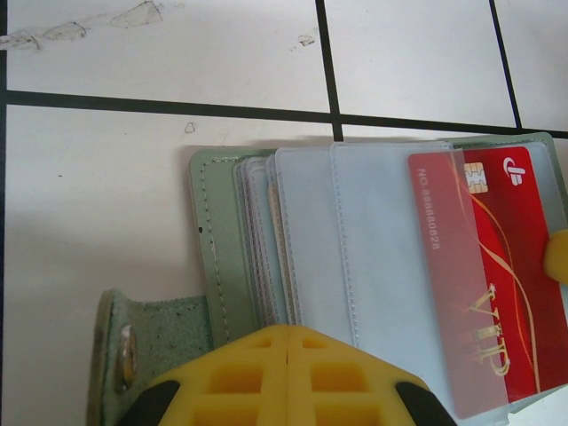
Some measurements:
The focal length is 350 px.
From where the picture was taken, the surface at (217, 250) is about 9.6 cm away.
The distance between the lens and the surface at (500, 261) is 12.1 cm.
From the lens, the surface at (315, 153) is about 10.9 cm away.
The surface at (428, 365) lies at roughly 11.0 cm from the camera.
